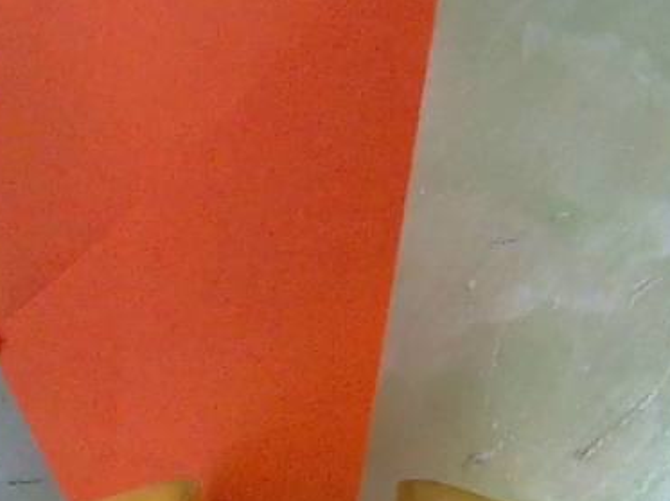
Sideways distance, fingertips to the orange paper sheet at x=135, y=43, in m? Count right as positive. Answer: -0.027
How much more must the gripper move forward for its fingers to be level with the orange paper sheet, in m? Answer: 0.049
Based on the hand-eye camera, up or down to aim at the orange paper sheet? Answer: up
